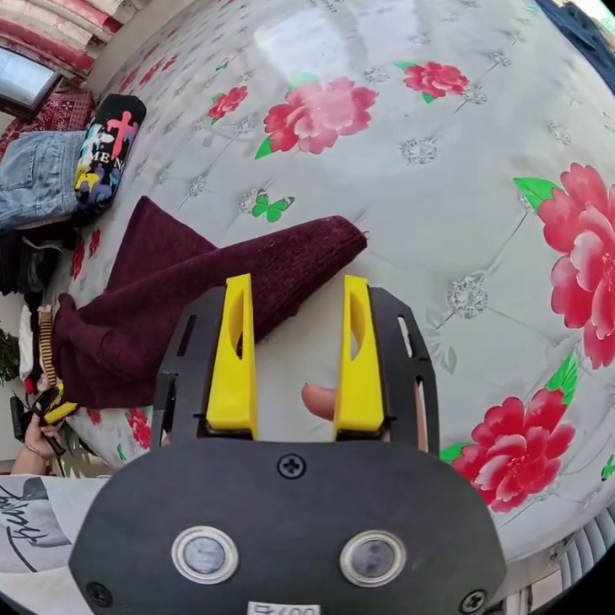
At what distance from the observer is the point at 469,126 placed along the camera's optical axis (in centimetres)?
19.5

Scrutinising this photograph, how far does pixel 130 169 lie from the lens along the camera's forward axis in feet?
1.539

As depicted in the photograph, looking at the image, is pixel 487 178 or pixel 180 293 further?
pixel 180 293

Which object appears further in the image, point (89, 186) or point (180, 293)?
point (89, 186)

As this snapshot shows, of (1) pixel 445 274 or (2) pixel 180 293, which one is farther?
(2) pixel 180 293

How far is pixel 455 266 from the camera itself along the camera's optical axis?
0.674 feet

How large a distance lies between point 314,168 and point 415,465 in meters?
0.303

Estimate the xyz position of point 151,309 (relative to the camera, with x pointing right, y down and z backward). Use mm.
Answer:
(-235, 7, -311)

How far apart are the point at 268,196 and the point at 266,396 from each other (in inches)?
9.93

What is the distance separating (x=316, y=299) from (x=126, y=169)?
2.286 ft

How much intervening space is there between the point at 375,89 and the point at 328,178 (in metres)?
0.167

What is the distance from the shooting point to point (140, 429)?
1.198 ft

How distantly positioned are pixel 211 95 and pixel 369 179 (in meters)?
0.444

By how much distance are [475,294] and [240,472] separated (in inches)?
9.31

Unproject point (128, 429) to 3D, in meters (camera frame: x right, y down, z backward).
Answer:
(-0.374, 0.276, -0.384)

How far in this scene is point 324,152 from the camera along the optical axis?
26.1 cm

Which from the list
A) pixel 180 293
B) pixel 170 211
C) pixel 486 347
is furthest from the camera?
pixel 170 211

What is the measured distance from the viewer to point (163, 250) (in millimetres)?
356

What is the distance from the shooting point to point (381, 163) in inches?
9.25

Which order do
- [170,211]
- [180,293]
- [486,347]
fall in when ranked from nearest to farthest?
[486,347], [180,293], [170,211]

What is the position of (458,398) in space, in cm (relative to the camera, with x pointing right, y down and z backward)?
(14.6, 8.9, -19.7)

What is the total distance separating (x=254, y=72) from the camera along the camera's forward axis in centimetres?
32.3

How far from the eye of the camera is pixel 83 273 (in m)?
0.543
